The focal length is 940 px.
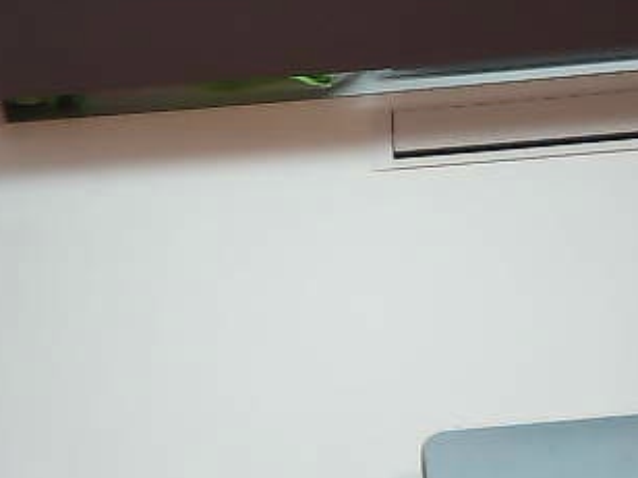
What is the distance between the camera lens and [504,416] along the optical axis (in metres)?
0.36

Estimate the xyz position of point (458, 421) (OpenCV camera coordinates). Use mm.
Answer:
(55, 71, 362)

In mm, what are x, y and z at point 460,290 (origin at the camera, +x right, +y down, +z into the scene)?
(69, 25, 450)

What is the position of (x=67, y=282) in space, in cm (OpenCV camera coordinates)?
(-13.1, 2.3, 50.0)

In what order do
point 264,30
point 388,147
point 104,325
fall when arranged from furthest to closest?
point 264,30, point 388,147, point 104,325

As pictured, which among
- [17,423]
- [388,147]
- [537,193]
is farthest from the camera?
[388,147]

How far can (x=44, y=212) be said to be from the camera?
0.58 metres

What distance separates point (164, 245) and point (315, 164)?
0.13m

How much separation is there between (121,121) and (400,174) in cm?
25.1

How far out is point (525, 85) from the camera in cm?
70.5

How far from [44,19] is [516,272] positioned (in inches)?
16.51

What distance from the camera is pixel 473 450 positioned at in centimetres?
31.3

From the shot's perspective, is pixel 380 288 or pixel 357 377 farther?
pixel 380 288

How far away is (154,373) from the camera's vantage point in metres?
0.41

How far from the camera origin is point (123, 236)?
1.780 ft

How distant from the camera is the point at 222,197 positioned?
57.6 cm

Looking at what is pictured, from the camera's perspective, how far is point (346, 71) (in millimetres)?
715

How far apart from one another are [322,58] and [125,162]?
16.9 centimetres

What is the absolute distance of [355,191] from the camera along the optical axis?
56.6 centimetres

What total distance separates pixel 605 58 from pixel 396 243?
0.32 metres

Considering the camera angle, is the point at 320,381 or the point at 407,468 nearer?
the point at 407,468

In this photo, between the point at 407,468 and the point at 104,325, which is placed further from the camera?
the point at 104,325

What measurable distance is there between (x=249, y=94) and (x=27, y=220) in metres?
0.23
